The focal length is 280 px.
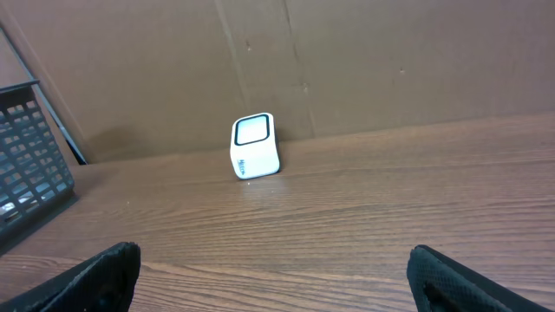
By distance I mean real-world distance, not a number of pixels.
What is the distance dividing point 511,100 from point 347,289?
479mm

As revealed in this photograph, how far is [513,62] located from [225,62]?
547mm

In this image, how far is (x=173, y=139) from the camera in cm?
79.7

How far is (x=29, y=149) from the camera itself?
0.571 meters

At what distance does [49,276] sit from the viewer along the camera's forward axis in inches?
17.00

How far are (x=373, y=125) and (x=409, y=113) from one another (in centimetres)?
7.4

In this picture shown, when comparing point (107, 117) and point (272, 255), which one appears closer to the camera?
point (272, 255)

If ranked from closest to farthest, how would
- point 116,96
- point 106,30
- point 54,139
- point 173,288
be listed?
point 173,288, point 54,139, point 106,30, point 116,96

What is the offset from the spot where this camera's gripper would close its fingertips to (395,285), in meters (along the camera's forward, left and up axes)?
(0.181, -0.119, -0.094)

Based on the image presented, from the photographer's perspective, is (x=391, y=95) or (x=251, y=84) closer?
(x=391, y=95)

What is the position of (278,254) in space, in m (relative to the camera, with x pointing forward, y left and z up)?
(0.353, -0.005, -0.125)

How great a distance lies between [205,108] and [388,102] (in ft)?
1.423

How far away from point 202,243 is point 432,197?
0.328 meters

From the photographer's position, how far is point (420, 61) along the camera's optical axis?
20.44 inches

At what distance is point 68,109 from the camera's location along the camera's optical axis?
2.858ft

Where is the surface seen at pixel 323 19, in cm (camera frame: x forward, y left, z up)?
(53.4, -9.3, 25.8)

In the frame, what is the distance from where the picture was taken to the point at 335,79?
58.1 cm

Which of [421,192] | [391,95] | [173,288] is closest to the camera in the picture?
[173,288]

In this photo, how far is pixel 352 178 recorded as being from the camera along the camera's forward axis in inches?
18.29

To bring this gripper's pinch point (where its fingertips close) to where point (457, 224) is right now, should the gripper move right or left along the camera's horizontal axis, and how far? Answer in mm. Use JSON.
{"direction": "right", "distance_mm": 212}

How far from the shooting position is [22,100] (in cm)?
56.5

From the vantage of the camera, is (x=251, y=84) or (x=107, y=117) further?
(x=107, y=117)

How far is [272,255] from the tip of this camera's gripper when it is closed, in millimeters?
277

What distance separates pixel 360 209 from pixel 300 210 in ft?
0.287

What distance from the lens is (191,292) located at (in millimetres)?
334

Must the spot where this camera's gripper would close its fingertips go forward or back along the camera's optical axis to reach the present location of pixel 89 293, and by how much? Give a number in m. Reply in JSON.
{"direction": "back", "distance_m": 0.023}

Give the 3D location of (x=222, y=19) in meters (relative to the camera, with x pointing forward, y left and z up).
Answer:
(0.592, 0.111, 0.286)
